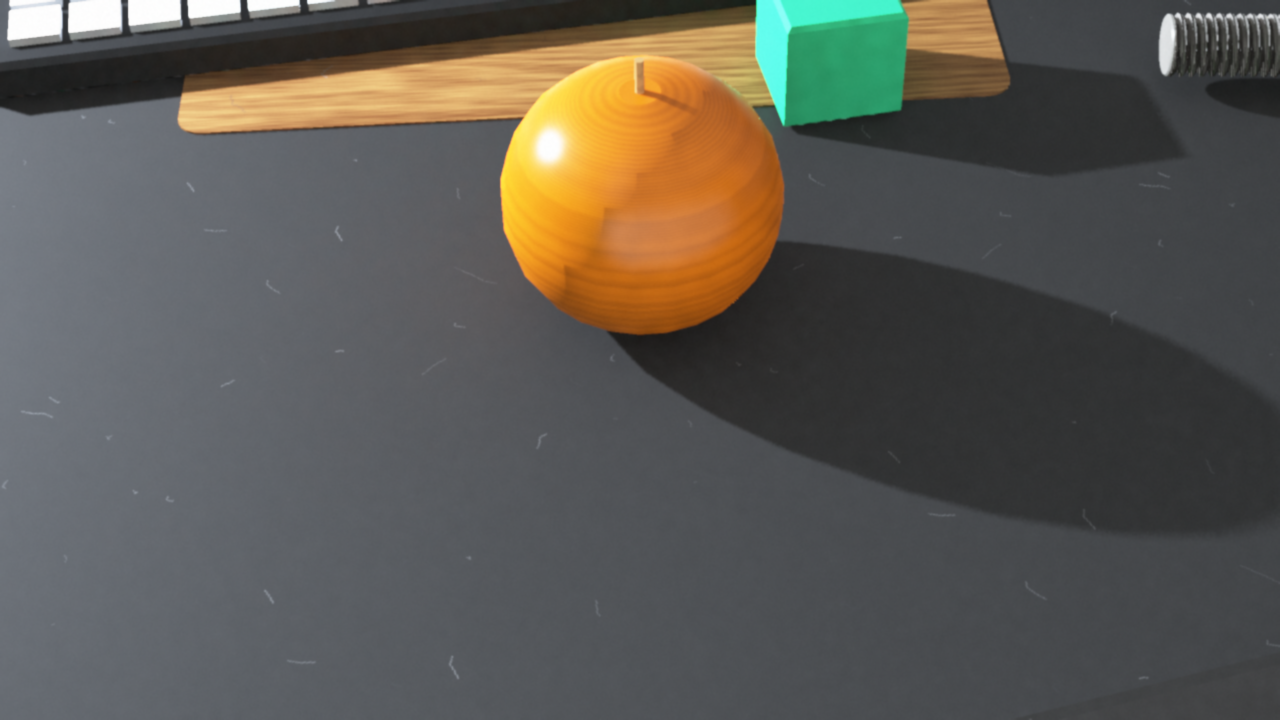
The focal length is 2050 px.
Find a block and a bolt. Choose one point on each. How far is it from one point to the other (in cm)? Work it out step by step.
Block: pixel (832, 57), depth ≈ 62.2 cm
Bolt: pixel (1220, 45), depth ≈ 63.3 cm
Difference across the image ≈ 12.1 cm
Depth difference = 63.3 − 62.2 = 1.1 cm
Distance = √(difference across the image² + depth difference²) = √(12.1² + 1.1²) = 12.1 cm
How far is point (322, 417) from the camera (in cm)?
55.5
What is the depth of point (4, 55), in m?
0.65
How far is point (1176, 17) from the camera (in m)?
0.64
